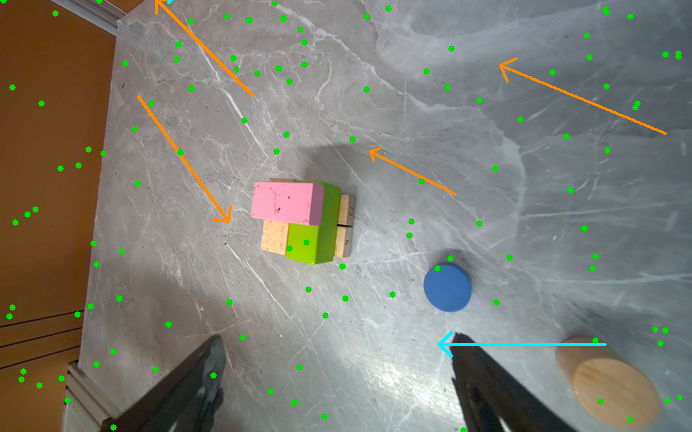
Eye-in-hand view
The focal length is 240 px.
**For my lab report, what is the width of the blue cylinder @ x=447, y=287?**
0.031 m

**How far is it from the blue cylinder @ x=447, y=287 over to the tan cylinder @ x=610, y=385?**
0.080 m

